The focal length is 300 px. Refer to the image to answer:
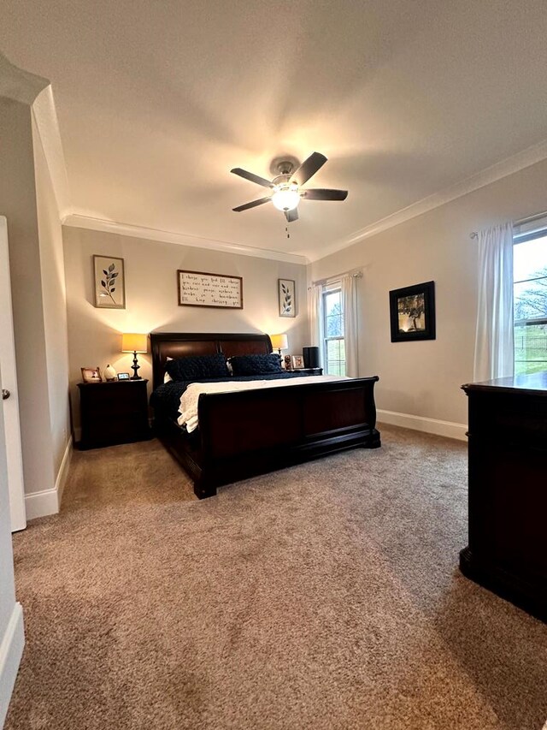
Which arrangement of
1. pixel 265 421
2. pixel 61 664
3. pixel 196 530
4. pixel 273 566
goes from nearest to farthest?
pixel 61 664 → pixel 273 566 → pixel 196 530 → pixel 265 421

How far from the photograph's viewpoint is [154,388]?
4.39m

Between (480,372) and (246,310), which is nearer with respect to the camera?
(480,372)

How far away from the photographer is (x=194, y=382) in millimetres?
3598

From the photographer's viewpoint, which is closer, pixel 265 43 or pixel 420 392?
pixel 265 43

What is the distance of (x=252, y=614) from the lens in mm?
1264

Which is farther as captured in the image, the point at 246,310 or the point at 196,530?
the point at 246,310

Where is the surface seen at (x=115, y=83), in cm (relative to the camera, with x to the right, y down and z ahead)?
(-104, -186, 198)

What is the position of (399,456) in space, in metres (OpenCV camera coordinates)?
(1.28, 0.93, 3.04)

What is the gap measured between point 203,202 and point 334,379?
2607mm

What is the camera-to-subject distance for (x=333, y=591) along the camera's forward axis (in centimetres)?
137

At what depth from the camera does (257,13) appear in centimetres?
159

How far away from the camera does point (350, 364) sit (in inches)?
190

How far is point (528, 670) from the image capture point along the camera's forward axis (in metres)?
1.00

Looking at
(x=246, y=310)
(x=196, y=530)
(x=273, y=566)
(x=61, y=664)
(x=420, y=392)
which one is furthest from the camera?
(x=246, y=310)

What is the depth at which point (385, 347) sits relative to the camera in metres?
4.42

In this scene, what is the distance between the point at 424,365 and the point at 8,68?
455 centimetres

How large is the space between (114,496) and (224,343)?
2.93m

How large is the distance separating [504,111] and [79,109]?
3197 millimetres

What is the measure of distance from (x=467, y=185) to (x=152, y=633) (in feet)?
14.9

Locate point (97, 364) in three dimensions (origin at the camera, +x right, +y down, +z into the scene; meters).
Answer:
(-2.39, -0.01, 4.10)

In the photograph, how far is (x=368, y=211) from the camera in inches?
157

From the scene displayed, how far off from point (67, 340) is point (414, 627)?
4327 millimetres
